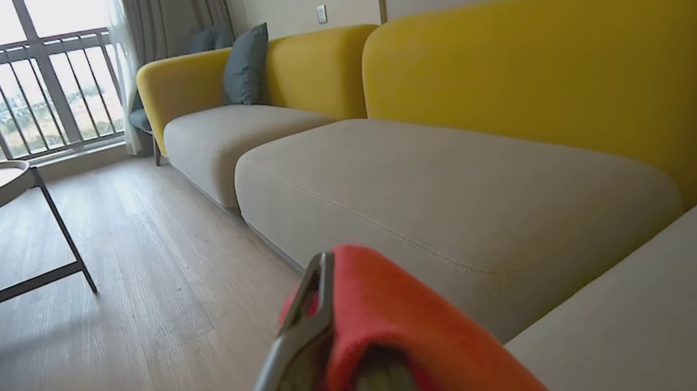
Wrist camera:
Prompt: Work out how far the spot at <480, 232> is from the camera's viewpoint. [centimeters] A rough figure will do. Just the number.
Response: 60

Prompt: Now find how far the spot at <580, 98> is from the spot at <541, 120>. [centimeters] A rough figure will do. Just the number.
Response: 11

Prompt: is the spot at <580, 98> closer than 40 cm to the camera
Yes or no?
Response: no

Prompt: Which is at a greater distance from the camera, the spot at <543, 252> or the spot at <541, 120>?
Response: spot at <541, 120>

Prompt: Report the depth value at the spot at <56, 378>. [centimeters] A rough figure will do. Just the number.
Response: 98

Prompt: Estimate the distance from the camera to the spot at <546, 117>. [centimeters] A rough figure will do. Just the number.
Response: 99

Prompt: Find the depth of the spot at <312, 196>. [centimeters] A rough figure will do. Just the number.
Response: 90

